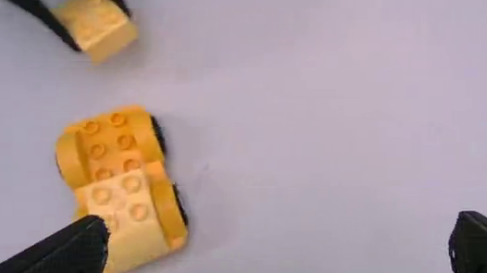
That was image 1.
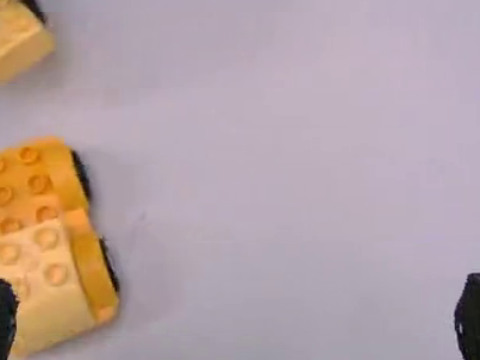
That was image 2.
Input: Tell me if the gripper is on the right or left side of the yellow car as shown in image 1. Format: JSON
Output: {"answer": "right"}
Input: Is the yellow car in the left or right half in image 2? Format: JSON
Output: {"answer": "left"}
